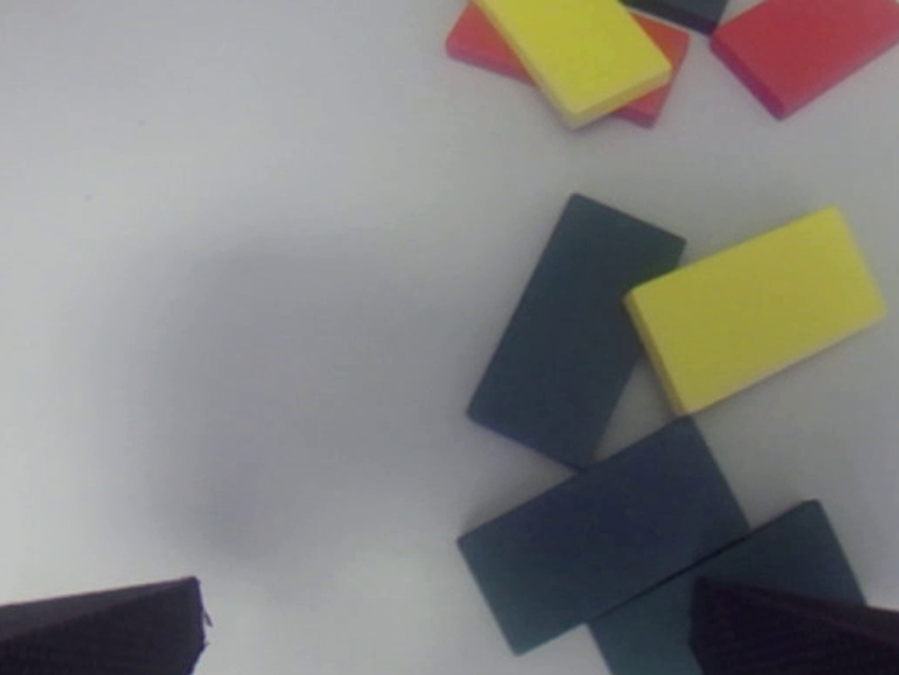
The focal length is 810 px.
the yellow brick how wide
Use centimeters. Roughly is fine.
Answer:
2 cm
